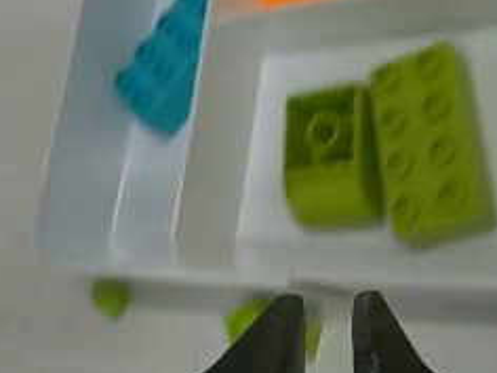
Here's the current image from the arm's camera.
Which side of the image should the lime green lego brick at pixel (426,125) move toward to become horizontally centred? Left.
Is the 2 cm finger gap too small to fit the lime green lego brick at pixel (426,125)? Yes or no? Yes.
